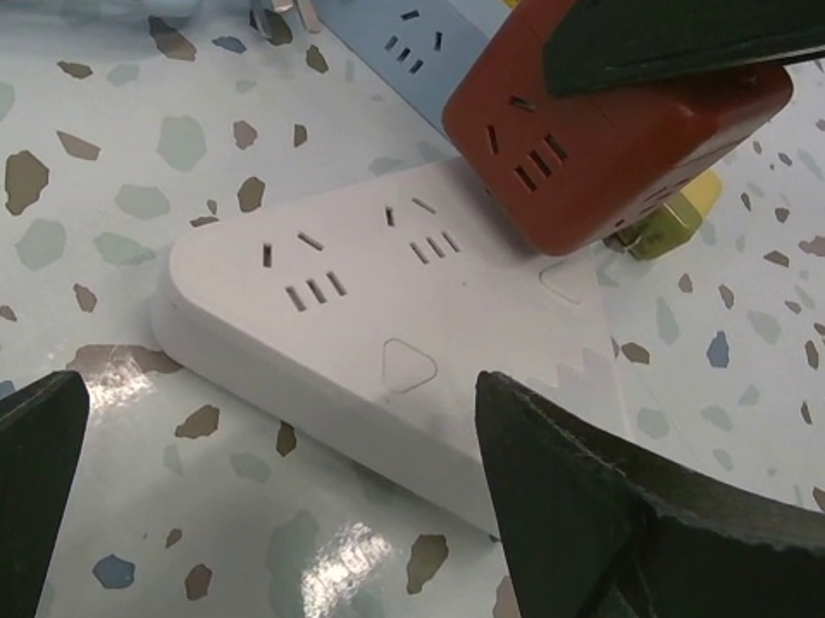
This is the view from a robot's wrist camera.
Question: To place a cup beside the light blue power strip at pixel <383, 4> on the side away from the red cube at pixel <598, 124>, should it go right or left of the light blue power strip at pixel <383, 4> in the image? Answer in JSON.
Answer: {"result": "left"}

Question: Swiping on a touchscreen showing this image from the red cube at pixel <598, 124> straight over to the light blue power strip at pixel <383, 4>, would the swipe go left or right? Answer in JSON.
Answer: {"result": "left"}

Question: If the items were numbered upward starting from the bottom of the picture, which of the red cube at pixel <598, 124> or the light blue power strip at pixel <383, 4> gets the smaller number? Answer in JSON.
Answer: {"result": "the red cube"}

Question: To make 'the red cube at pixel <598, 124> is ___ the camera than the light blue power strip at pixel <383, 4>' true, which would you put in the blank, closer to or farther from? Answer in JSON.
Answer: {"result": "closer to"}

